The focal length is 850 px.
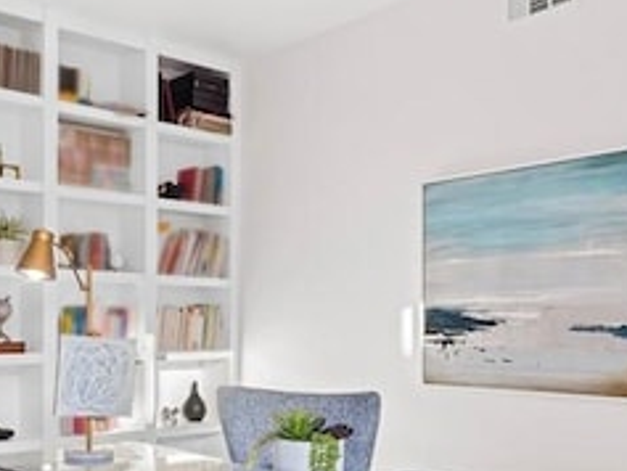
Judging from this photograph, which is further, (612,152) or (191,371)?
(191,371)

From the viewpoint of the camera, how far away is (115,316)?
183 inches

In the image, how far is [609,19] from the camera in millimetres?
3826

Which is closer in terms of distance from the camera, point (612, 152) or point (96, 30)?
point (612, 152)

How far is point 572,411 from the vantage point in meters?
3.74

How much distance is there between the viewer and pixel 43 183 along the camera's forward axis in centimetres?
419

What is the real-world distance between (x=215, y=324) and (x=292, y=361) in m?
0.53

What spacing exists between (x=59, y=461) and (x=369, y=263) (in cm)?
220

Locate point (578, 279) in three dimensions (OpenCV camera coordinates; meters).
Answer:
(1.06, 0.20, 3.76)

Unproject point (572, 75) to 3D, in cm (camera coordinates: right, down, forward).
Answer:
(105, -65, 391)

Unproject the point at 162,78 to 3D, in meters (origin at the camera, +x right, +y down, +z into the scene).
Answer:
(-0.91, -0.92, 5.04)

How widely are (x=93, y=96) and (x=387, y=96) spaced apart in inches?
64.1

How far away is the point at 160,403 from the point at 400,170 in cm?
187

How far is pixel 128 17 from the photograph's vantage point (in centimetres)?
453

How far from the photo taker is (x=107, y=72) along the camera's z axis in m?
4.90

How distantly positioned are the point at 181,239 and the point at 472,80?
70.4 inches

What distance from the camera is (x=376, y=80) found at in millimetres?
4622

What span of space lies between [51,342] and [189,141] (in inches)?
63.3

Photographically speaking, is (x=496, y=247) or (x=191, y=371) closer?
(x=496, y=247)

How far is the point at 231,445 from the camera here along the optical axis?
314 centimetres

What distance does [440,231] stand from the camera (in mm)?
4220
